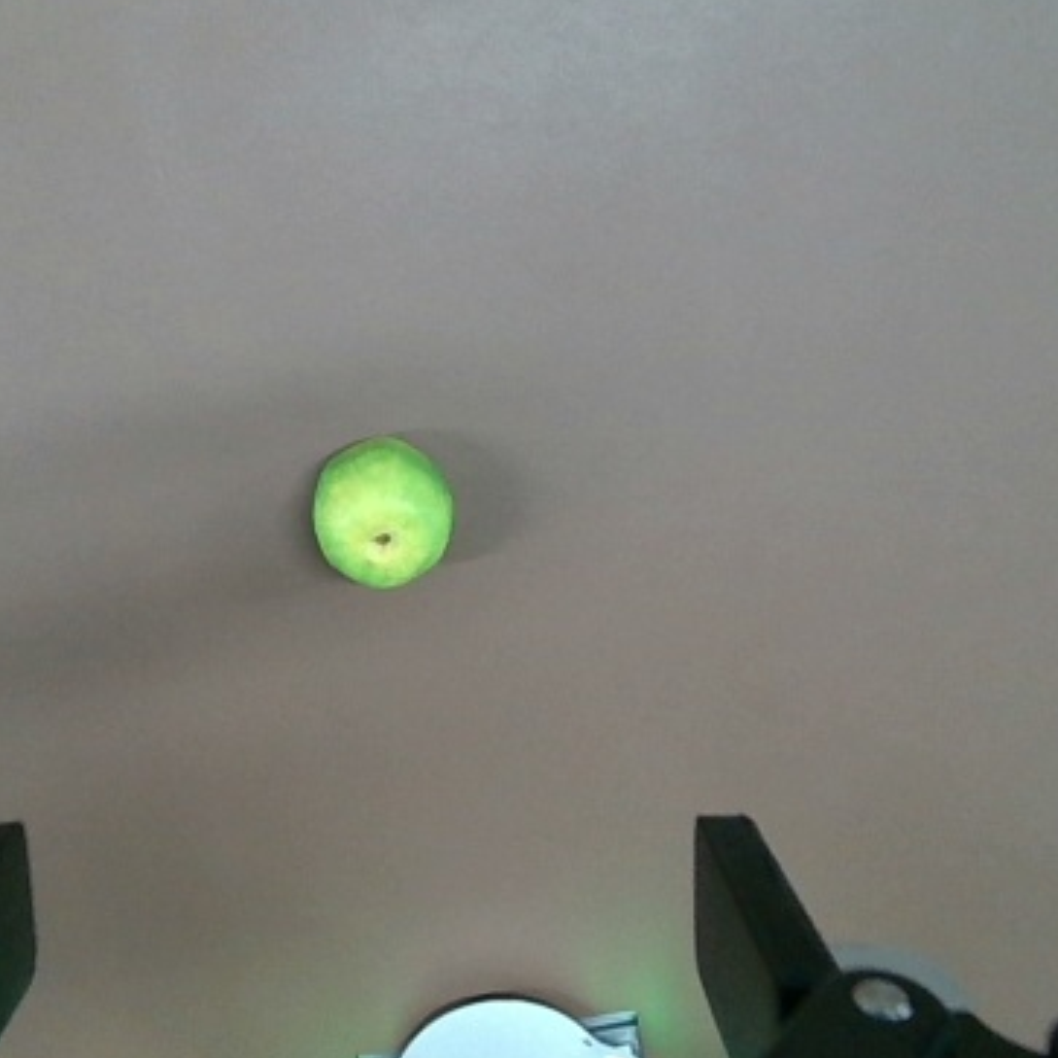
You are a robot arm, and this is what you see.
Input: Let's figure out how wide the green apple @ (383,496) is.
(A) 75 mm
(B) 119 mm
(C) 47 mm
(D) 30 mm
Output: (A) 75 mm
